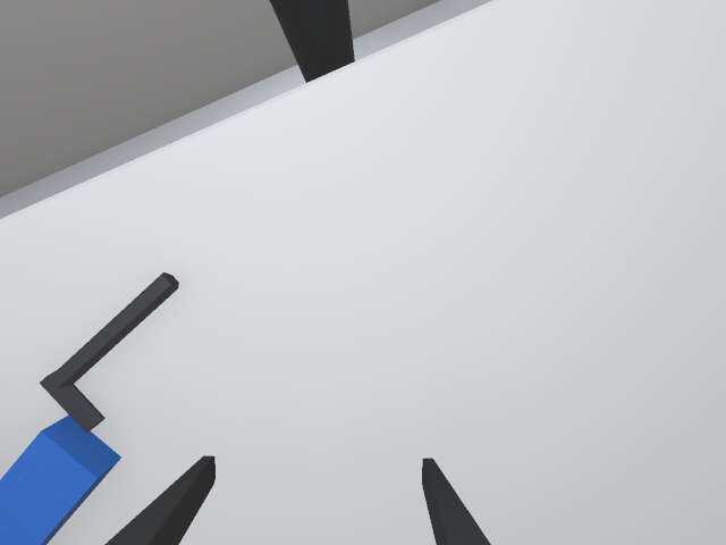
1. What's the distance to the block near (51, 481) from the camera position?
[A] 0.270 meters [B] 0.132 meters
[B] 0.132 meters
2. Give me the depth of the hex key near (99, 349).
[A] 0.077 meters [B] 0.134 meters [C] 0.234 meters
[B] 0.134 meters
3. Report the depth value at the spot at (707, 50).
[A] 0.775 meters [B] 0.127 meters [C] 0.232 meters [D] 0.424 meters
[B] 0.127 meters
4. What depth would a depth sensor at the camera report for the spot at (175, 207)?
[A] 0.627 meters [B] 0.136 meters [C] 0.292 meters
[B] 0.136 meters
5. Is the spot at (528, 459) less than 0.08 meters out from the lens?
[A] No [B] Yes
[A] No
6. how far between the hex key near (99, 349) and the block near (51, 481)
[A] 0.095 meters [B] 0.207 meters [C] 0.044 meters
[C] 0.044 meters
7. does the camera sit more than 0.3 meters from the spot at (467, 119)
[A] No [B] Yes
[A] No
